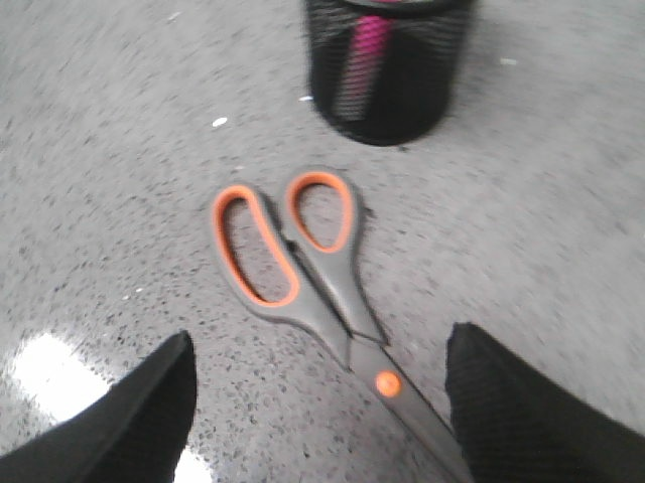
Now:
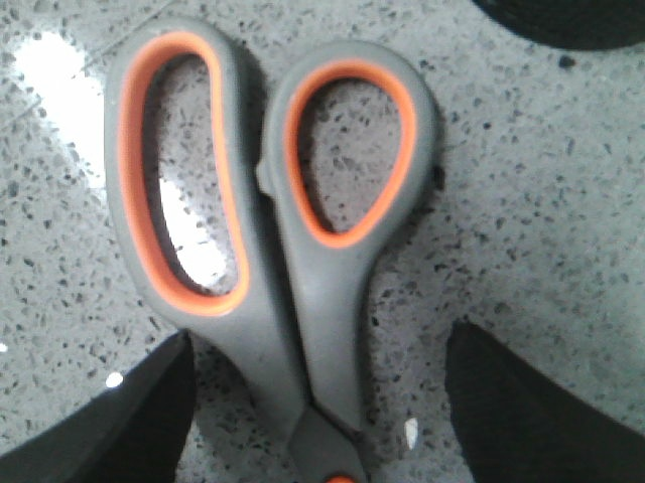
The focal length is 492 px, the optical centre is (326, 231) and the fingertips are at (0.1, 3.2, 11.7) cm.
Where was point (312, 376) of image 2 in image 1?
[346, 320]
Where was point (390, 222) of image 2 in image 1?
[352, 236]
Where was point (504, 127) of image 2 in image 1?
[387, 182]
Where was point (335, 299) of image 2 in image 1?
[342, 278]
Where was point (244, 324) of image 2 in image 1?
[302, 303]
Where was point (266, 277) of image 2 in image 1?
[305, 278]
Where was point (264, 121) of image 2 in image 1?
[278, 213]
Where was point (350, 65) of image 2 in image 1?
[309, 176]
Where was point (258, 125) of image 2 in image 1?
[276, 217]
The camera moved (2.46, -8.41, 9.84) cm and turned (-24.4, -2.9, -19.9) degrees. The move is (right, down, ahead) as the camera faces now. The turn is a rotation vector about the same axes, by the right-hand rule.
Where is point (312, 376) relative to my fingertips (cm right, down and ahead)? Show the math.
Match in image 1: (346, 320)
Lens distortion: small
Corrected for the turn = (346, 320) rotated by (24.4, 2.9, 19.9) degrees = (376, 117)
Disparity in y = 117 - 376 = -259 px
Pixels from centre = 117 - 231 = -114 px
Depth = (focal length * move down - pixels from centre * move ahead) / disparity = (492 * (-8.41) - (-114) * 9.84) / (-259) = (-4137.72 - (-1121.76)) / (-259) = -3015.96 / (-259) = 11.6 cm
Right of the camera = (x - centre x) * depth / focal length = (312 - 326) * 11.6 / 492 = -0.3 cm
Down from the camera = (y - centre y) * depth / focal length = (376 - 231) * 11.6 / 492 = 3.4 cm
Offset = (right, down, depth) - fingertips = (-0.3, 3.4, 11.6) - (0.1, 3.2, 11.7) = (-0.4, 0.2, -0.1) cm
Between the fingers? yes
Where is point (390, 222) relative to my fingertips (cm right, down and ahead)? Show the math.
Match in image 1: (352, 236)
Lens distortion: small
Corrected for the turn = (352, 236) rotated by (24.4, 2.9, 19.9) degrees = (416, 33)
Disparity in y = 33 - 222 = -189 px
Pixels from centre = 33 - 231 = -198 px
Depth = (focal length * move down - pixels from centre * move ahead) / disparity = (492 * (-8.41) - (-198) * 9.84) / (-189) = (-4137.72 - (-1948.32)) / (-189) = -2189.4 / (-189) = 11.6 cm
Right of the camera = (x - centre x) * depth / focal length = (390 - 326) * 11.6 / 492 = 1.5 cm
Down from the camera = (y - centre y) * depth / focal length = (222 - 231) * 11.6 / 492 = -0.2 cm
Offset = (right, down, depth) - fingertips = (1.5, -0.2, 11.6) - (0.1, 3.2, 11.7) = (1.4, -3.4, -0.1) cm
Between the fingers? no
